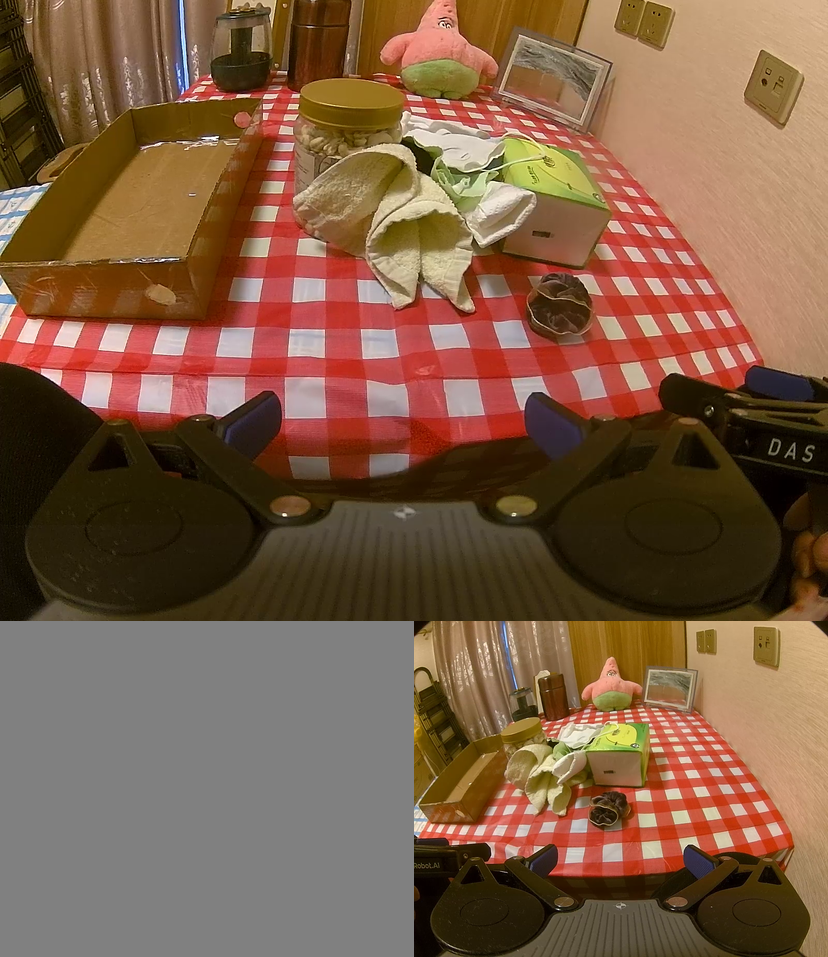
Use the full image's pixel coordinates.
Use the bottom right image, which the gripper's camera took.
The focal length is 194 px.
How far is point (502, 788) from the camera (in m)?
0.41
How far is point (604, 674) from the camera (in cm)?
66.8
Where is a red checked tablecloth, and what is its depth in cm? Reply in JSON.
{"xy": [698, 781], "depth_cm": 35.4}
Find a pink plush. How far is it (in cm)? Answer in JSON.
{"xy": [612, 688], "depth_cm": 63.4}
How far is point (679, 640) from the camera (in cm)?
58.9
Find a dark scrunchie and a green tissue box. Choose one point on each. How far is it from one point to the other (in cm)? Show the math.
Dark scrunchie: at (608, 811), depth ≈ 28.7 cm
Green tissue box: at (621, 755), depth ≈ 31.1 cm
Difference across the image ≈ 9.1 cm
Depth difference = 31.1 - 28.7 = 2.4 cm
Total distance = √(difference across the image² + depth difference²) = √(9.1² + 2.4²) = 9.4 cm
